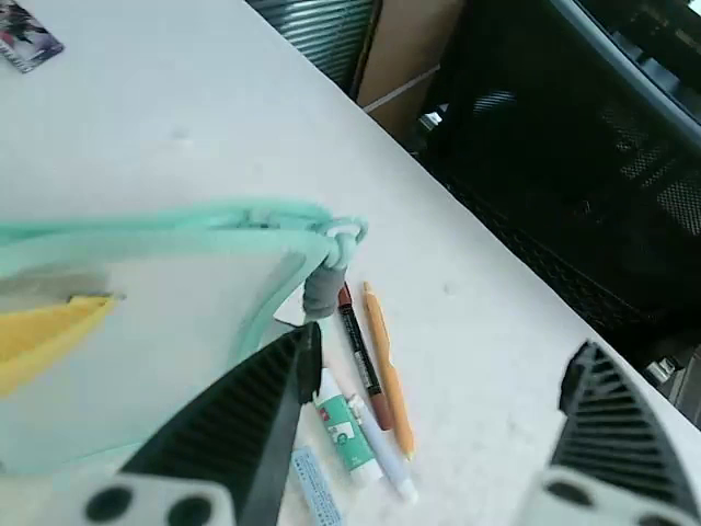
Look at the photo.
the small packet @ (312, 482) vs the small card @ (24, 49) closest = small packet
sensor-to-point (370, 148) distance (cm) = 53.4
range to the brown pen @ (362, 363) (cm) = 38.5
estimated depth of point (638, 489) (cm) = 7.8
